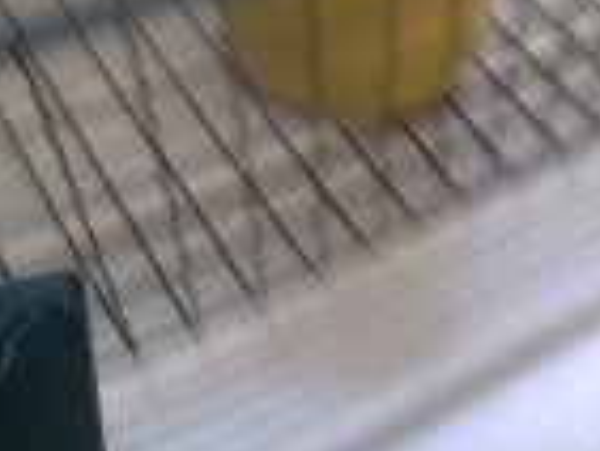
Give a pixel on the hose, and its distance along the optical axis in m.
No hose in view, so I can't say.
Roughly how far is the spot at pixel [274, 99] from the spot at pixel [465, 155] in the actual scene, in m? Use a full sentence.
The vector from the spot at pixel [274, 99] to the spot at pixel [465, 155] has a length of 0.046 metres.
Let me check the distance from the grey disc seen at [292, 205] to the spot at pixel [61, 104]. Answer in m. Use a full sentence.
I don't see a grey disc.
